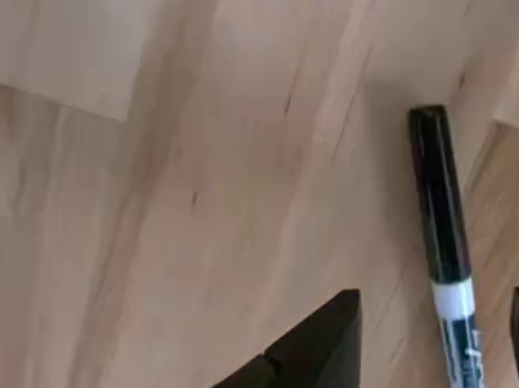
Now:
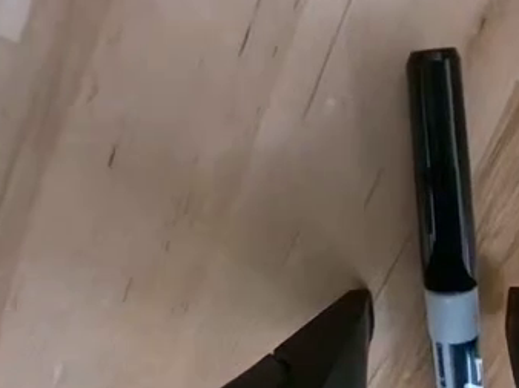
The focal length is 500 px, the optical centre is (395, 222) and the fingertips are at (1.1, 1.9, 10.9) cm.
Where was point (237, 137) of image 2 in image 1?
[284, 175]
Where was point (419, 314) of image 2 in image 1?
[428, 298]
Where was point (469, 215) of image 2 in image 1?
[460, 224]
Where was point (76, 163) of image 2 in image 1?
[168, 204]
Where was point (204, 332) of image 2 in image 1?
[265, 325]
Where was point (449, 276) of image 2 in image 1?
[449, 270]
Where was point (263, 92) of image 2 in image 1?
[302, 142]
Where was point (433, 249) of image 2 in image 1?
[435, 251]
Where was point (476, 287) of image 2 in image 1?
[470, 276]
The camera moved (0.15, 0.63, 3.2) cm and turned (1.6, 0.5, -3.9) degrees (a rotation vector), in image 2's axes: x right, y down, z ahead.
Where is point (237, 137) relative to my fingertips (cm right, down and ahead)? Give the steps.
In image 1: (284, 175)
Lens distortion: small
With the camera's turn undone = (284, 175) rotated by (-1.6, -0.5, 3.9) degrees = (283, 181)
Parallax in x = 283 - 237 = 46 px
Pixels from centre = 283 - 395 = -112 px
Depth = (focal length × move right - pixels from centre × move ahead) / parallax = (500 × 0.15 - (-112) × 3.2) / 46 = (75 - (-358.4)) / 46 = 433.4 / 46 = 9.4 cm
Right of the camera = (x - centre x) × depth / focal length = (237 - 395) × 9.4 / 500 = -3.0 cm
Down from the camera = (y - centre y) × depth / focal length = (137 - 222) × 9.4 / 500 = -1.6 cm
Offset = (right, down, depth) - fingertips = (-3.0, -1.6, 9.4) - (1.1, 1.9, 10.9) = (-4.1, -3.5, -1.5) cm
Between the fingers? no
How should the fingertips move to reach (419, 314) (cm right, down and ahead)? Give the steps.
In image 1: (428, 298)
Lens distortion: small
With the camera's turn undone = (428, 298) rotated by (-1.6, -0.5, 3.9) degrees = (418, 314)
Parallax in x = 418 - 419 = -1 px, too small to triangulate
Depth by eye ≈ 10.5 cm
Right of the camera = (x - centre x) × depth / focal length = (419 - 395) × 10.5 / 500 = 0.5 cm
Down from the camera = (y - centre y) × depth / focal length = (314 - 222) × 10.5 / 500 = 1.9 cm
Offset = (right, down, depth) - fingertips = (0.5, 1.9, 10.5) - (1.1, 1.9, 10.9) = (-0.6, 0.0, -0.4) cm
Between the fingers? yes
